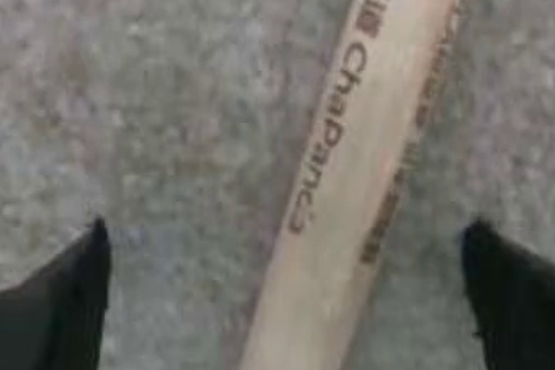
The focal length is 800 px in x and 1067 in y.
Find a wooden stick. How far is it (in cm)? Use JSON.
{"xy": [331, 194], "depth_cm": 11.9}
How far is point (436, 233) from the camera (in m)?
0.13
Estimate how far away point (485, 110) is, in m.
0.12
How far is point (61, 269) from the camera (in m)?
0.11
